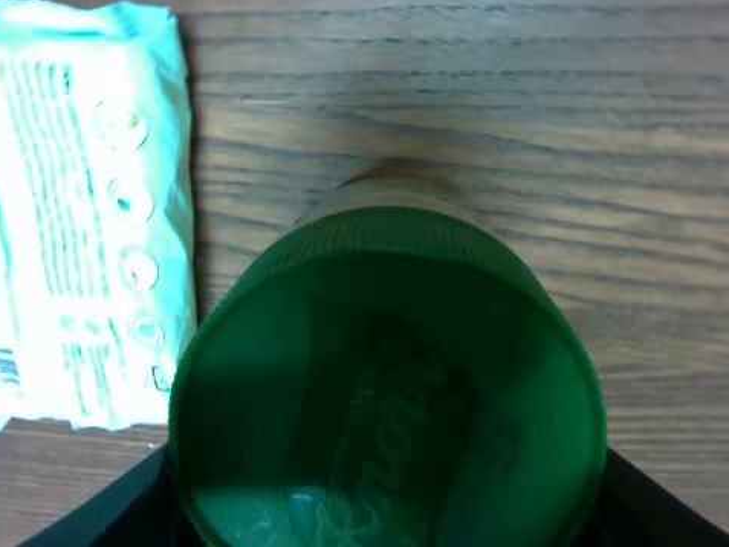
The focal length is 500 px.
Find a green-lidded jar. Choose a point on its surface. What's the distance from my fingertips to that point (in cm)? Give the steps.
Where the fingertips would meet: pixel (393, 451), depth ~ 9.5 cm
Green-lidded jar: pixel (387, 424), depth ~ 7.0 cm
Ahead = object depth - fingertip depth = 7.0 - 9.5 = -2.5 cm
Right of the fingertips ~ -0.1 cm
Down from the fingertips ~ -1.3 cm
Straight-line distance = sqrt(ahead**2 + right**2 + down**2) = sqrt((-2.5)**2 + (-0.1)**2 + (-1.3)**2) = 2.8 cm
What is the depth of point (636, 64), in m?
0.14
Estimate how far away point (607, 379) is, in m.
0.16
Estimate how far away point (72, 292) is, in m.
0.14
